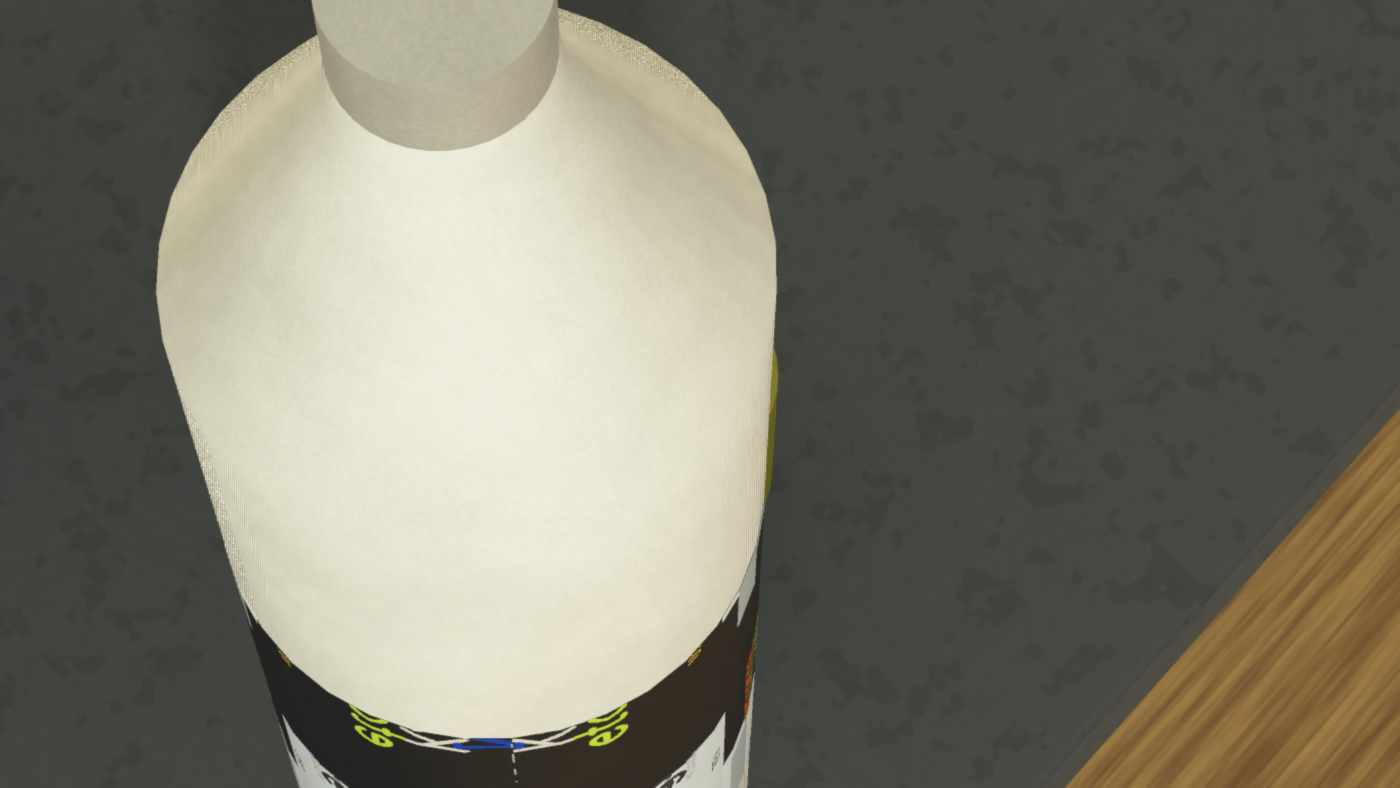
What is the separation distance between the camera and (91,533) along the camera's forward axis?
742 millimetres

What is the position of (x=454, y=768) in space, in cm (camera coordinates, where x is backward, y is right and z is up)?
(-57.6, -3.9, -6.0)

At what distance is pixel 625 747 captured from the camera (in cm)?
58.3

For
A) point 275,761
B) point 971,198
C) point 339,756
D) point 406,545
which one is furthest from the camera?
point 971,198

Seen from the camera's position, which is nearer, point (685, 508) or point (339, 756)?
point (685, 508)

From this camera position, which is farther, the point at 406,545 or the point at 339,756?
the point at 339,756

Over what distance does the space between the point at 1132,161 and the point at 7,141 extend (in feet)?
0.802

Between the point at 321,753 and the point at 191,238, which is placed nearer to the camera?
the point at 191,238

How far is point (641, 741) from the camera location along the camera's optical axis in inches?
23.02

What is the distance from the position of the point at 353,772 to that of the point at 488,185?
6.81 inches

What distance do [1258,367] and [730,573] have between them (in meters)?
0.233

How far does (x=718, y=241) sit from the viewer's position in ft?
1.618

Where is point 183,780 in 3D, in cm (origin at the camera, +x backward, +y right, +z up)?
(-72.0, -10.4, -7.8)

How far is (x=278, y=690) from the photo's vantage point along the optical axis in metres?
0.599

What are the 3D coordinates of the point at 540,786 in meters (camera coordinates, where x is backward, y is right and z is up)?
(-0.585, -0.026, -0.064)

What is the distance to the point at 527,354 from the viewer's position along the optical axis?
47.2 centimetres

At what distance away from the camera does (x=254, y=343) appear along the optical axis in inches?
19.03

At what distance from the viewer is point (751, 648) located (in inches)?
24.42

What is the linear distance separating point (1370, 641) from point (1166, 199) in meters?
0.849

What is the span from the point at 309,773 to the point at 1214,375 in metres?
0.230

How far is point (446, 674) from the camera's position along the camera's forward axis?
535 millimetres

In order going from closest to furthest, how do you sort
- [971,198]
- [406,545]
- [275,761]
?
[406,545] → [275,761] → [971,198]

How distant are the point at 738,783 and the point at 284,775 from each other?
0.332ft
